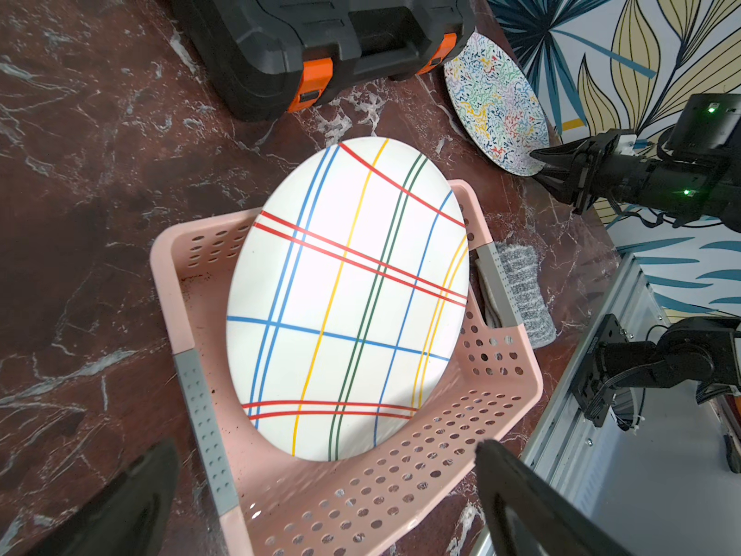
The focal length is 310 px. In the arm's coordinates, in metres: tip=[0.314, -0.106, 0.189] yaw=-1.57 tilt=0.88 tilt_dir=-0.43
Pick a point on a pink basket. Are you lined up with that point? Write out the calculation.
Pink basket: pixel (293, 506)
Going straight down, the gripper lands at: (223, 409)
Offset right in the picture ≈ 0.058 m
Offset up in the picture ≈ -0.067 m
Picture right, in the arm's axes = (cos(yaw), sin(yaw)) = (cos(-1.57), sin(-1.57)) = (0.001, -1.000)
Picture up, in the arm's axes = (-sin(yaw), cos(yaw)) = (1.000, 0.001)
Move = offset right × picture right + offset up × picture up = 0.058 × (0.001, -1.000) + (-0.067) × (1.000, 0.001) = (-0.067, -0.058) m
Goal = tip + move = (0.314, -0.106) + (-0.067, -0.058) = (0.247, -0.164) m
Length of the move = √((-0.067)² + (-0.058)²) = 0.089 m
Lined up (within 0.02 m)? 0.089 ≥ 0.02, so no
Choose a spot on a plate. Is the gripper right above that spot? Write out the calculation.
Plate: pixel (348, 288)
Going straight down, the gripper lands at: (223, 409)
Offset right in the picture ≈ 0.080 m
Offset up in the picture ≈ 0.087 m
Picture right, in the arm's axes = (cos(yaw), sin(yaw)) = (cos(-1.57), sin(-1.57)) = (0.001, -1.000)
Picture up, in the arm's axes = (-sin(yaw), cos(yaw)) = (1.000, 0.001)
Move = offset right × picture right + offset up × picture up = 0.080 × (0.001, -1.000) + 0.087 × (1.000, 0.001) = (0.087, -0.080) m
Goal = tip + move = (0.314, -0.106) + (0.087, -0.080) = (0.401, -0.186) m
Length of the move = √(0.087² + (-0.080)²) = 0.118 m
Lined up (within 0.02 m)? 0.118 ≥ 0.02, so no
